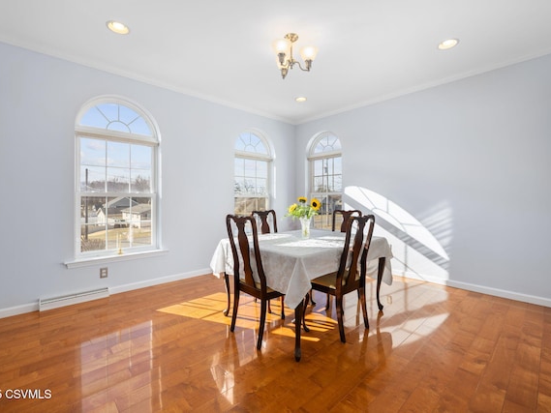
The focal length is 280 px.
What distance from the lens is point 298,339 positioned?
79.3 inches

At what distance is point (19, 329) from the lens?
8.23 ft

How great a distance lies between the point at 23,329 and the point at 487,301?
15.4ft

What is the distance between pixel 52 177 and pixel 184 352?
94.1 inches

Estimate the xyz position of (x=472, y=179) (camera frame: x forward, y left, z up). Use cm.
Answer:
(345, -244, 34)

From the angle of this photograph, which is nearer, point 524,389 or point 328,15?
point 524,389

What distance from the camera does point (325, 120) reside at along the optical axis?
5065 mm

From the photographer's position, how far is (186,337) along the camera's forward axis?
2370mm

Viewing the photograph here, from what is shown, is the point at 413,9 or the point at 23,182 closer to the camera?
the point at 413,9

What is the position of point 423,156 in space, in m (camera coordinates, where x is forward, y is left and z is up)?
(3.86, -2.05, 0.70)

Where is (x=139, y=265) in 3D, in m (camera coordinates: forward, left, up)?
(3.62, 1.76, -0.77)

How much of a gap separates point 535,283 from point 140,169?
4.90 m

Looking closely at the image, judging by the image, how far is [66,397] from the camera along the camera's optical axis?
1.66 meters

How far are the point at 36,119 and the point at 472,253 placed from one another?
5197 millimetres

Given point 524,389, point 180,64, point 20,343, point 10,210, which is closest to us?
point 524,389

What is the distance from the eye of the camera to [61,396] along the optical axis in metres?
1.67

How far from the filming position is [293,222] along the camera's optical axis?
223 inches

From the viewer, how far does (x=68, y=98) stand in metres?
3.09

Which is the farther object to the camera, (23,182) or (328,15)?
(23,182)

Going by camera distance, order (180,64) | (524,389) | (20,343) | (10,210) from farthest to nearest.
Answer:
1. (180,64)
2. (10,210)
3. (20,343)
4. (524,389)

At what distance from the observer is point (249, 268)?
2.28m

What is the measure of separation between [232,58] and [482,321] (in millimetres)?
3709

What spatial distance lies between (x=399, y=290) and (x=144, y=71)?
4212 mm
